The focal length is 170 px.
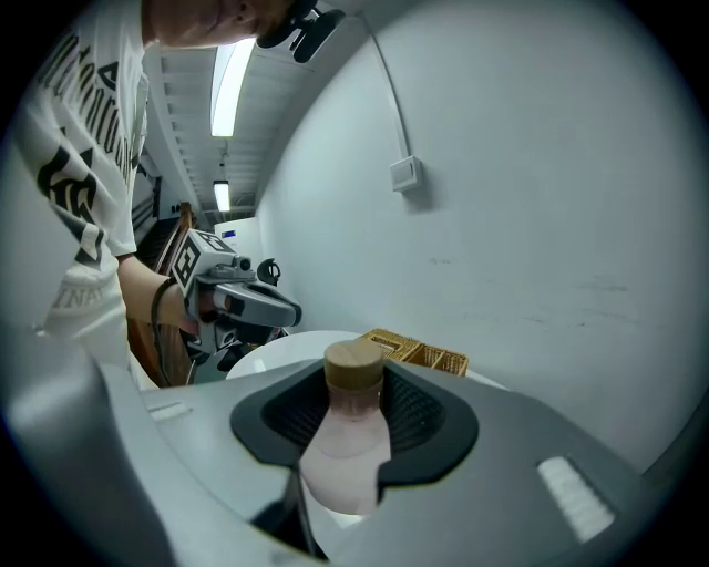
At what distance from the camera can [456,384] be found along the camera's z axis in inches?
2.63

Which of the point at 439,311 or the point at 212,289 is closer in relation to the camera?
the point at 212,289

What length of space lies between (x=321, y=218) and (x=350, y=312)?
569 millimetres

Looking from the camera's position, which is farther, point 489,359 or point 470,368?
point 470,368

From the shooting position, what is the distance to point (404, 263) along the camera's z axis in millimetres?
560

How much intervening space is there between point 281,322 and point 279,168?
1.94m

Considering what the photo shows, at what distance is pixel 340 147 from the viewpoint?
2.291ft

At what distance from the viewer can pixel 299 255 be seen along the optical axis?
1.34 metres

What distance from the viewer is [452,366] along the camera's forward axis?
38.7 centimetres

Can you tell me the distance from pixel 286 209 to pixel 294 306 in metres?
1.55

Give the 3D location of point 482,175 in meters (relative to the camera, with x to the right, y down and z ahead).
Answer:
(0.315, -0.260, 0.319)

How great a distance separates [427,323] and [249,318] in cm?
52.1

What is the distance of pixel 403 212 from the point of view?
1.722 feet

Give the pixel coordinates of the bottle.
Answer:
[345,449]

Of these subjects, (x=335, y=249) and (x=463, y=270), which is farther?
(x=335, y=249)

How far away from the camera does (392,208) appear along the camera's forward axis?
1.819 feet

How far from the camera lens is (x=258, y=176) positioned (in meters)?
2.44

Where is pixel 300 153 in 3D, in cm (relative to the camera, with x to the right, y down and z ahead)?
(-41.7, -95.0, 105.3)
